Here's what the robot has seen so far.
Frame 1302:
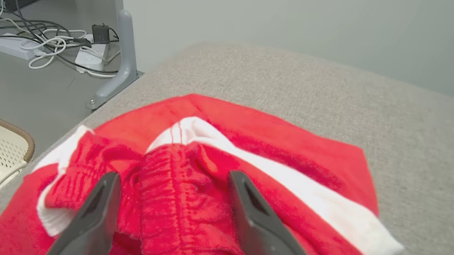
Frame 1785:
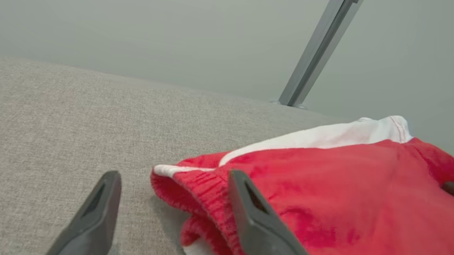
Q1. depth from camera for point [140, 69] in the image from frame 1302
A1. approx. 80.6 centimetres

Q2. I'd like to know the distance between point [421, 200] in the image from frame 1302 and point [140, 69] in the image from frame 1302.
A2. approx. 76.4 centimetres

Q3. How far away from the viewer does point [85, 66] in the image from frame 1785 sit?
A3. approx. 53.8 centimetres

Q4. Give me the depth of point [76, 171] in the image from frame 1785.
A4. approx. 15.5 centimetres

